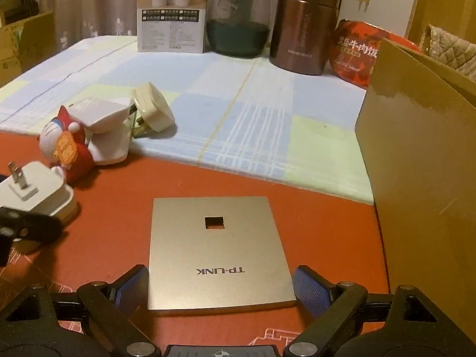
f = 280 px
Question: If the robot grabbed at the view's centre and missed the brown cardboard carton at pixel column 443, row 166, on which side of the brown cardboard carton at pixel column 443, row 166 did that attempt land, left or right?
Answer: left

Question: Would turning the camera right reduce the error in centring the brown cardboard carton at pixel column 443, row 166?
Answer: yes

